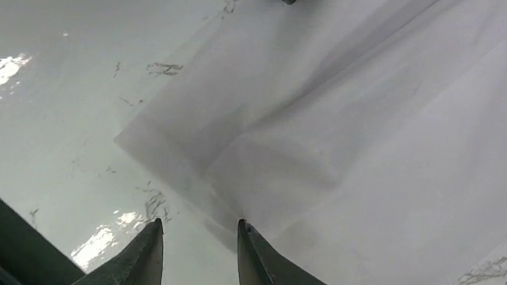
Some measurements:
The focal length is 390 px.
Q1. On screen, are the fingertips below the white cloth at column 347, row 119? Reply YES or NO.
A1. YES

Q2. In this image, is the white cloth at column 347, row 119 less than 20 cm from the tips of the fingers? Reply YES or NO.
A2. YES

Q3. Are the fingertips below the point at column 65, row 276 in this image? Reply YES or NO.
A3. NO

